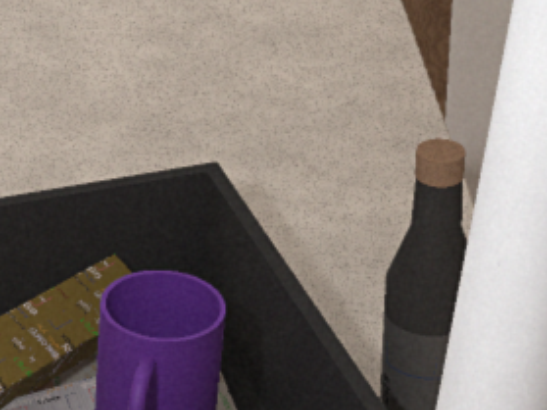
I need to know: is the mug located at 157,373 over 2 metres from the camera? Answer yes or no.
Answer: No
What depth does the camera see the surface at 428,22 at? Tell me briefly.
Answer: 2.98 metres from the camera.
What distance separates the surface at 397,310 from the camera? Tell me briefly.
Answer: Roughly 1.42 metres from the viewpoint.
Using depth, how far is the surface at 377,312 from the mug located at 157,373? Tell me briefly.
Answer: About 0.32 metres.
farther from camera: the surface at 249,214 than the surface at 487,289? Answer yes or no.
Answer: Yes
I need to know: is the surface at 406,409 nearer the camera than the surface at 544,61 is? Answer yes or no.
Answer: No
